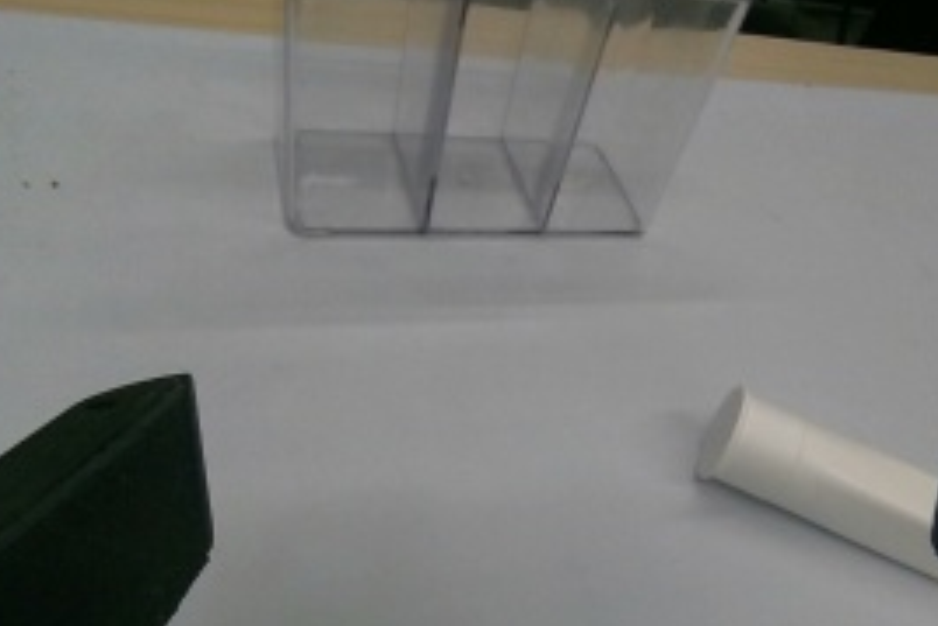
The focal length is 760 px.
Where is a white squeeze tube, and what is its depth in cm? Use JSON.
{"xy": [813, 473], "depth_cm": 19.5}
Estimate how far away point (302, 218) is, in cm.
23.8
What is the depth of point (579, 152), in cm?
24.8
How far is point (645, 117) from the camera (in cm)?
24.1
